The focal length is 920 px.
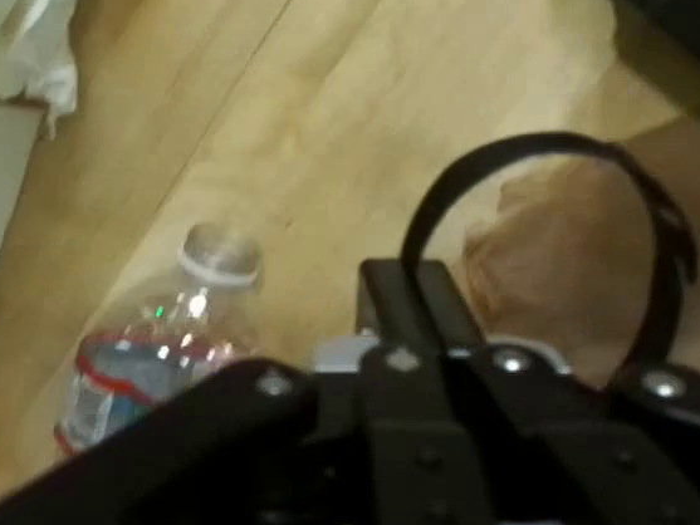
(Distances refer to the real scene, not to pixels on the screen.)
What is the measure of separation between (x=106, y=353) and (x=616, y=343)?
226 mm

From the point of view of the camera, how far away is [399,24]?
324mm

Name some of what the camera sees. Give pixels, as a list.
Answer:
- black band (552, 143)

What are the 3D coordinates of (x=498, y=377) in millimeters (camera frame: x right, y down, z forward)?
(19, 15, 128)

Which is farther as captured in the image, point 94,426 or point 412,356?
point 94,426

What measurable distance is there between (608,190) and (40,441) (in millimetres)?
247

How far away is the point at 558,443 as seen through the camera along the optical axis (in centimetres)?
10.5

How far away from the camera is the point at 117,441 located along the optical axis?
10.6 cm

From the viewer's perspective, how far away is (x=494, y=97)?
350 millimetres

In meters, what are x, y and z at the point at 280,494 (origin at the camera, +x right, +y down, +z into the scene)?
(-0.009, 0.031, 0.123)

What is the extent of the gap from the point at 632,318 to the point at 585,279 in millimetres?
35

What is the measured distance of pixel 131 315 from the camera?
0.329 metres

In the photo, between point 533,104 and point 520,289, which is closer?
point 533,104

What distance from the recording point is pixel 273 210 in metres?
0.341

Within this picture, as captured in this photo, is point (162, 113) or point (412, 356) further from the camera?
point (162, 113)

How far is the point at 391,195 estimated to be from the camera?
0.356m

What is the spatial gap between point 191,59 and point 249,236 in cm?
7.2

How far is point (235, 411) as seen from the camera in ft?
0.372
